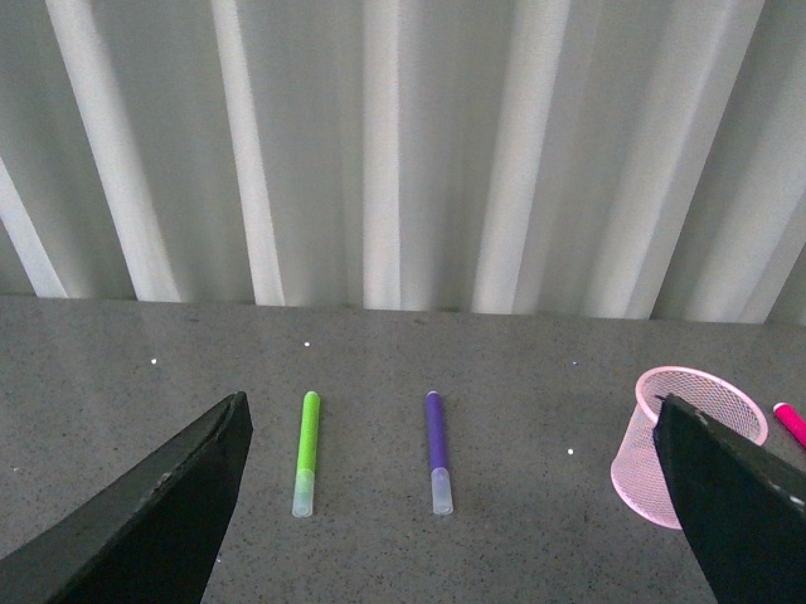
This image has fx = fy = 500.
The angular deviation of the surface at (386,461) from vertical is 90 deg.
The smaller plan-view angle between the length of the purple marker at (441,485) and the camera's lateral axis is 89 deg.
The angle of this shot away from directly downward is 60 deg.
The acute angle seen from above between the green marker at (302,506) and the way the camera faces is 6 deg.
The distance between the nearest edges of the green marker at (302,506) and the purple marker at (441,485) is 96 mm.
